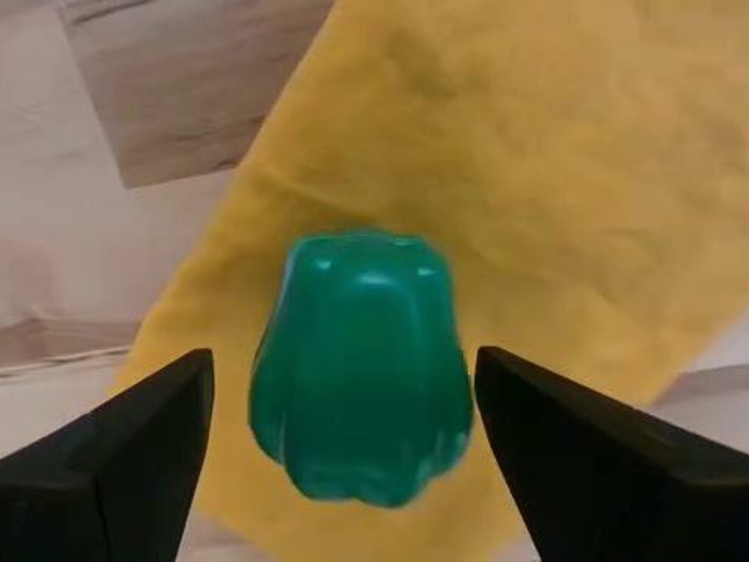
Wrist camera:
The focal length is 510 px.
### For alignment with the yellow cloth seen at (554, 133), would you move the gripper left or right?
right

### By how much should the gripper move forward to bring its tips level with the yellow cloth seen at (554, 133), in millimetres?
8

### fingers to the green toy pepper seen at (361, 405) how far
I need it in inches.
0.6

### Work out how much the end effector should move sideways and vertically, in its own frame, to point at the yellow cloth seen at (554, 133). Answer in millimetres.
right by 39, up by 49

